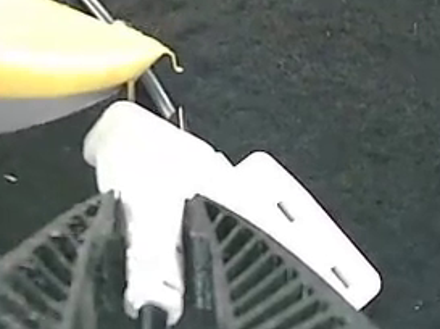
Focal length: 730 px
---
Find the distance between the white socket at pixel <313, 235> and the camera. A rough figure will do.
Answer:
191 millimeters
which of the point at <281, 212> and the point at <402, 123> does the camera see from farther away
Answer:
the point at <402, 123>
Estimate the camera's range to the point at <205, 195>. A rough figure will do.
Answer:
133 millimeters
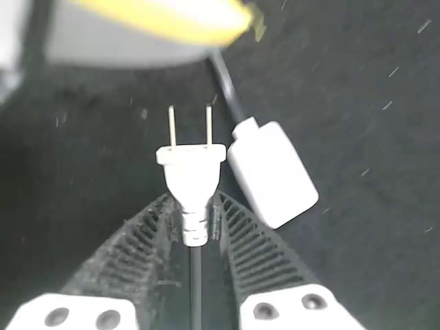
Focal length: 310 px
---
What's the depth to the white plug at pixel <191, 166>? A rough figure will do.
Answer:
110 millimeters
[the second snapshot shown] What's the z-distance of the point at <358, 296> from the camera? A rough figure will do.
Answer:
185 millimeters
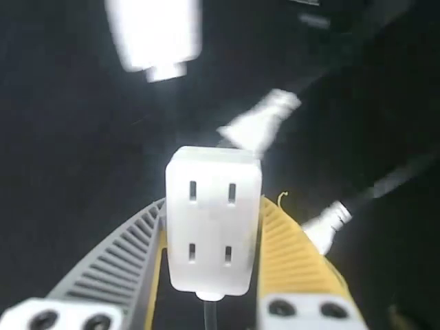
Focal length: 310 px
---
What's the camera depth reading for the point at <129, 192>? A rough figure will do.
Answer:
188 millimeters
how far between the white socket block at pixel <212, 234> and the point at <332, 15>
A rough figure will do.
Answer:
115 millimeters
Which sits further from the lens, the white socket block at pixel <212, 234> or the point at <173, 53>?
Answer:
the point at <173, 53>
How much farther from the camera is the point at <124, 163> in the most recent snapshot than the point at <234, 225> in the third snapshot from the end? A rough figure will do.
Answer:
58 millimeters
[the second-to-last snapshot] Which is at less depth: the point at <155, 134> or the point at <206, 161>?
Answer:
the point at <206, 161>
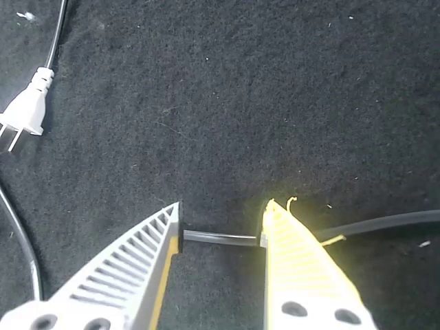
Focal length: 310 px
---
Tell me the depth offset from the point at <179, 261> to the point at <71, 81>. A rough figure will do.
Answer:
34 millimeters
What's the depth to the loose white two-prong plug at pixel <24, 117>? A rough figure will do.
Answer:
170 millimeters
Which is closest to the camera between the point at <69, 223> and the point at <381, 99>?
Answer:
the point at <381, 99>
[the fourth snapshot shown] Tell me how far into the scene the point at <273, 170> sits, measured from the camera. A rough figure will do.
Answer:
146 millimeters
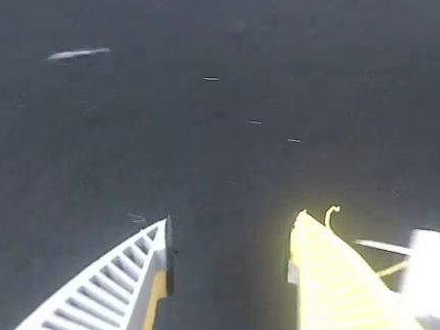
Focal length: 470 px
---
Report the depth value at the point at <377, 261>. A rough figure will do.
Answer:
215 millimeters
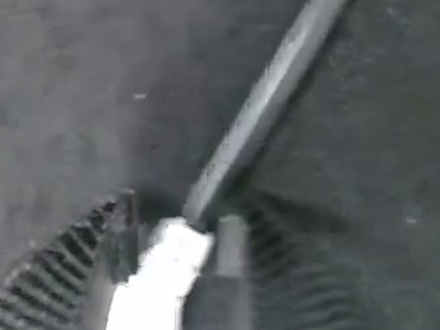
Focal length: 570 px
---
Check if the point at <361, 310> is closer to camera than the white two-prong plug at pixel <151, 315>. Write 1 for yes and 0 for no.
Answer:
1
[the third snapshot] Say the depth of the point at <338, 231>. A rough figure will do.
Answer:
200 millimeters
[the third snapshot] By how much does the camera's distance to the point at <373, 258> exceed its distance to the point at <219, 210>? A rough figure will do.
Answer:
100 millimeters
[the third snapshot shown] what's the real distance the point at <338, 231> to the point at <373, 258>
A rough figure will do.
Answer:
35 millimeters
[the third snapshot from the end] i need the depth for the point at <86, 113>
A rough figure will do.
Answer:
174 millimeters
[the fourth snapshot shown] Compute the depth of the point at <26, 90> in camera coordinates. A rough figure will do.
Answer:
177 millimeters
